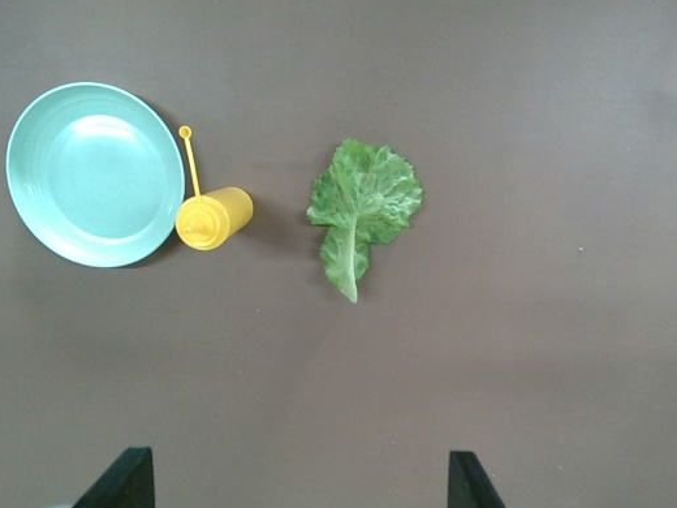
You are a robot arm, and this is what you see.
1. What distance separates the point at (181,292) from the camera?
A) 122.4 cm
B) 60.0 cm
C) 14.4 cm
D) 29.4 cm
B)
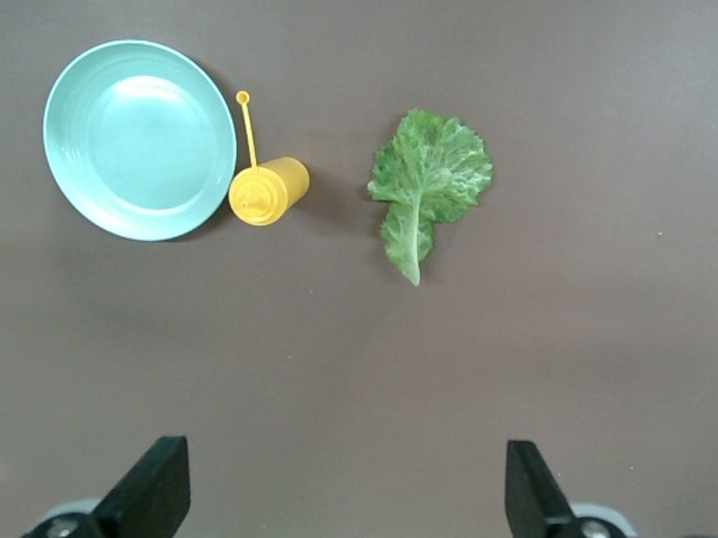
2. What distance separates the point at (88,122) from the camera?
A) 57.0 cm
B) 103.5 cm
A)
